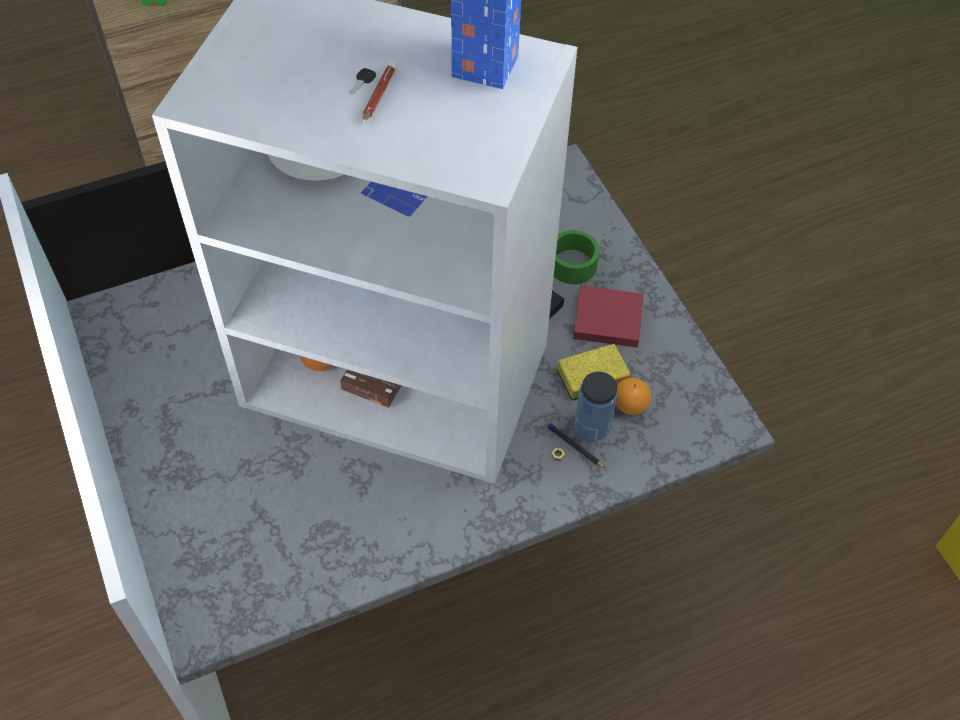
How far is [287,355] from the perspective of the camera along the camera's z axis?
205.6 cm

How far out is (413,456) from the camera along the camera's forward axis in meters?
1.951

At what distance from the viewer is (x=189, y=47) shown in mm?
3288

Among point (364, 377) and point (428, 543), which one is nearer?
point (428, 543)

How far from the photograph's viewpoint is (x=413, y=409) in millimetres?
1996

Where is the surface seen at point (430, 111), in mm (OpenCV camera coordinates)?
(-63, -314, 1459)

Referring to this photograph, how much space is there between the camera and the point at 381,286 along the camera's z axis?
1.583 meters

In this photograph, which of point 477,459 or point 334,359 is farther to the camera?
point 477,459

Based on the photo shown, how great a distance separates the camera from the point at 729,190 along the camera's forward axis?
3530mm

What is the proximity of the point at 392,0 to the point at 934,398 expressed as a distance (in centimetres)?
191.4

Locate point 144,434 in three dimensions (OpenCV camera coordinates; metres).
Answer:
(-0.576, 0.128, 1.980)

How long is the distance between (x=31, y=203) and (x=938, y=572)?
2218 mm

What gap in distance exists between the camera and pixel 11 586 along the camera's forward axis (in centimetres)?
277.2

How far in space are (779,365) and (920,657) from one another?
2.791 feet

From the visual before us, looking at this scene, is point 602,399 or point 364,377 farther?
point 364,377

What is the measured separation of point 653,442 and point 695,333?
0.251 metres

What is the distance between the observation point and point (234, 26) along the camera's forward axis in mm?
1546
